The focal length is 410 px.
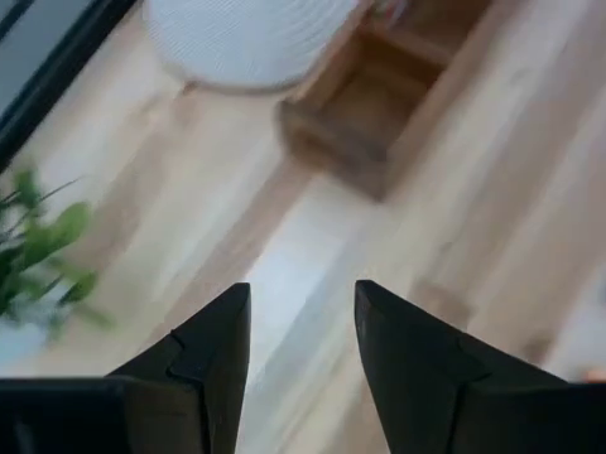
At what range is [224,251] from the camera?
280mm

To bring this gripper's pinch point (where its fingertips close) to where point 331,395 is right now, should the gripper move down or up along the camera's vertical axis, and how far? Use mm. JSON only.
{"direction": "down", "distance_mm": 82}

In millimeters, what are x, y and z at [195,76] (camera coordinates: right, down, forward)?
(-85, -118, 313)

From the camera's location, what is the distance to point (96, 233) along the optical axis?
294 mm

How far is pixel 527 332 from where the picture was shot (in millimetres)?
248

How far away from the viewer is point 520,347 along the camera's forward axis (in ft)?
0.807

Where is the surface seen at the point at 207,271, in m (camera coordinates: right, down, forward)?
(-0.066, 0.031, 0.278)

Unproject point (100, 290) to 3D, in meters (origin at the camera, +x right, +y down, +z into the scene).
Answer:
(-0.146, 0.046, 0.282)

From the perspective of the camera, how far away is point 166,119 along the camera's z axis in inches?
12.35

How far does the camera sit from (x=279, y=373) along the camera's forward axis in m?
0.255

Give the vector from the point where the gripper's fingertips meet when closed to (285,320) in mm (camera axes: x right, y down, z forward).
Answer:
(-12, 41, 154)

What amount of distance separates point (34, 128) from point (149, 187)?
123mm

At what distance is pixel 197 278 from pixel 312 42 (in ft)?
0.634

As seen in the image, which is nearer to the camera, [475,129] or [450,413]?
[450,413]

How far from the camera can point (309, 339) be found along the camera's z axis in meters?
0.259

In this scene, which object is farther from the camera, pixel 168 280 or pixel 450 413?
pixel 168 280

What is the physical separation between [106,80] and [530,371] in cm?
36.2

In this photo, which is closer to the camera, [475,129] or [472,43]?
[472,43]

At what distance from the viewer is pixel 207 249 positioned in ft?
0.925

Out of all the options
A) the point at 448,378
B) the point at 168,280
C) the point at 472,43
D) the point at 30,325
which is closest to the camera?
the point at 448,378

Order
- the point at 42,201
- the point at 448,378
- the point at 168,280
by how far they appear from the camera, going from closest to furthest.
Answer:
the point at 448,378
the point at 168,280
the point at 42,201

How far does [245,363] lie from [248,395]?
17.5cm

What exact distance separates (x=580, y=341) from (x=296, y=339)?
162 mm

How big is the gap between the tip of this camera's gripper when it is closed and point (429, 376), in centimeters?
4.7

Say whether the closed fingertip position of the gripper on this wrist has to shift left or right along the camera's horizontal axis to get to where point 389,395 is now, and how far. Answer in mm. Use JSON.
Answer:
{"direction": "right", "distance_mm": 17}

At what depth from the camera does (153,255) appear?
0.285 m

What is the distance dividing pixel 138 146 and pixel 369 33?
0.186 m
